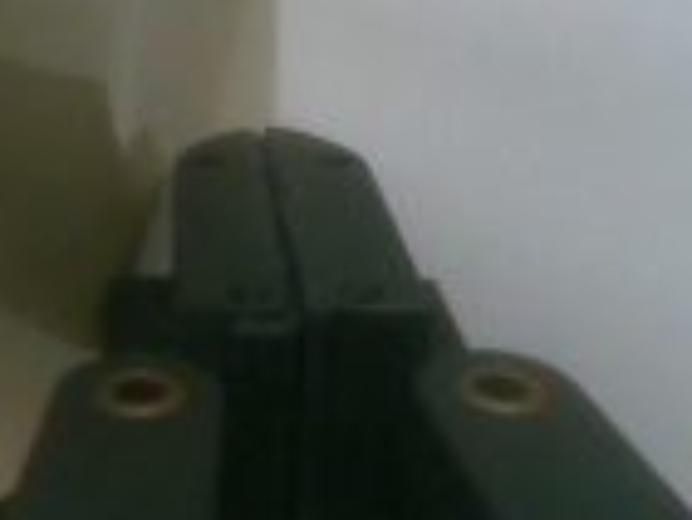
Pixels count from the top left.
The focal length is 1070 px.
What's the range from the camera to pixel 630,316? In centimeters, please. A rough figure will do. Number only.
15
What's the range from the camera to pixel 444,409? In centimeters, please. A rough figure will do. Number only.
7
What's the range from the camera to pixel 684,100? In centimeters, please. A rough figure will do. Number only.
17
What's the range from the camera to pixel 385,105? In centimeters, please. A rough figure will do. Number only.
17
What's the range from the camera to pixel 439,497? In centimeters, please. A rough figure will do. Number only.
7
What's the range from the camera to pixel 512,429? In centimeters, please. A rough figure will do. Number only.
7
